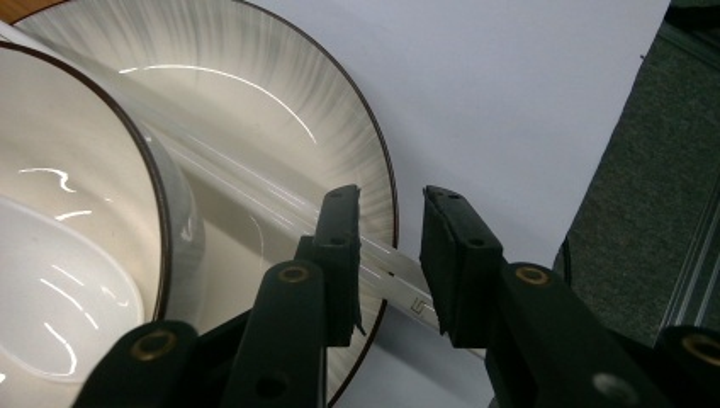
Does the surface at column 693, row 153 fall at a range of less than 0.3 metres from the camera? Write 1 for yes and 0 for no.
0

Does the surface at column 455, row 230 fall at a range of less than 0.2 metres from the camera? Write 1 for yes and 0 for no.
1

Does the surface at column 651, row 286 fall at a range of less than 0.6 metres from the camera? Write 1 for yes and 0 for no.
0

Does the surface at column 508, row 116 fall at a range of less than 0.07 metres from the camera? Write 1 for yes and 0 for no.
0

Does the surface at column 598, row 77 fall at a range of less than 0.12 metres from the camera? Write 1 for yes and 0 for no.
0

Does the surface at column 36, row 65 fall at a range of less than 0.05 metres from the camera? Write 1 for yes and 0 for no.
0

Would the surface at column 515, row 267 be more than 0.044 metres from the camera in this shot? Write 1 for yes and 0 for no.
1

